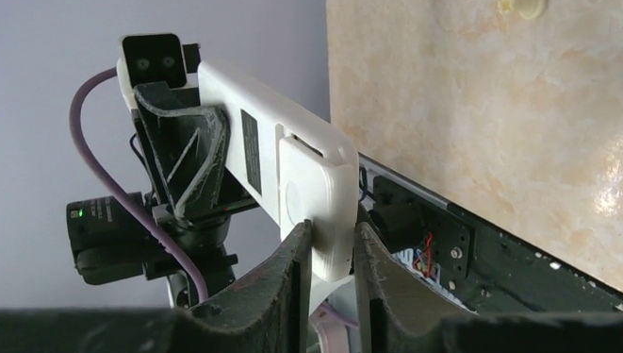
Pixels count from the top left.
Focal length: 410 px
In camera coordinates, the cream peg located at column 522, row 6 has a depth of 12.6 inches.
Checking point column 203, row 109 against point column 220, row 199, the one with less depth is point column 203, row 109.
In this image, the depth of point column 6, row 146 is roughly 23.2 inches.
